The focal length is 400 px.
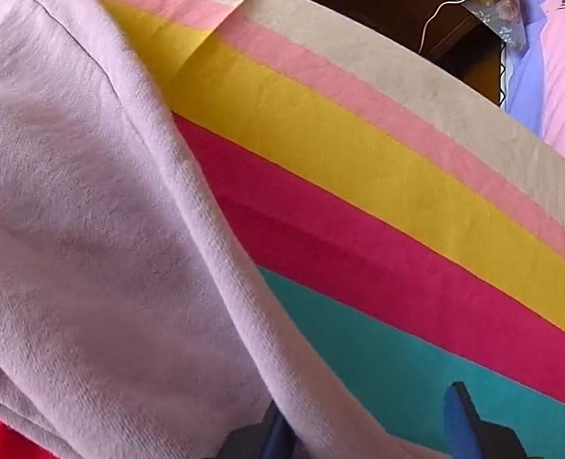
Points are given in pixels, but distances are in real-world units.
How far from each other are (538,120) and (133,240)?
766 mm

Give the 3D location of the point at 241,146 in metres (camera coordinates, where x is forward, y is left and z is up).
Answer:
(0.165, 0.018, 0.035)

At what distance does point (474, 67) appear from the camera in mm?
898

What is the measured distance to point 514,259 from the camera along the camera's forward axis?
0.620 ft

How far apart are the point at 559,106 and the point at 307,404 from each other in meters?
0.768

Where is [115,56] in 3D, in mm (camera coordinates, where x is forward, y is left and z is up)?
(144, 72, 72)

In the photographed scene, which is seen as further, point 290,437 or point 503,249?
point 503,249

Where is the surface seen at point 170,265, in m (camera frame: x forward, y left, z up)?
(0.138, 0.040, -0.011)

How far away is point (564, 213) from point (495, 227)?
7.2 cm

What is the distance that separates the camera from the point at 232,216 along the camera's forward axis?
15.6 centimetres

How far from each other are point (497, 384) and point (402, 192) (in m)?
0.107

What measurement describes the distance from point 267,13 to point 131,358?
0.562ft

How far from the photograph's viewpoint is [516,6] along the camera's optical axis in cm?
72.8

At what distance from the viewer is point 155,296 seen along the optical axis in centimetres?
13.3

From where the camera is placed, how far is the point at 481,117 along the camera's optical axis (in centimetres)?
21.2

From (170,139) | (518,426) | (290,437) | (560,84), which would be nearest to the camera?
(290,437)

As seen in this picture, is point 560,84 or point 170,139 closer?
point 170,139

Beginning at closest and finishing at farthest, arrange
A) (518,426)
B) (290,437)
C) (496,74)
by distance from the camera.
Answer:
(290,437), (518,426), (496,74)

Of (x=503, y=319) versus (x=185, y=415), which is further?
(x=503, y=319)

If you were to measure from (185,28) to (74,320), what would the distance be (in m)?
0.138

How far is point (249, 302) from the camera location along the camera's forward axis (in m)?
0.116

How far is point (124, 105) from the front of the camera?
5.56 inches

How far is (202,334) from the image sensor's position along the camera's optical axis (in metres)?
0.133
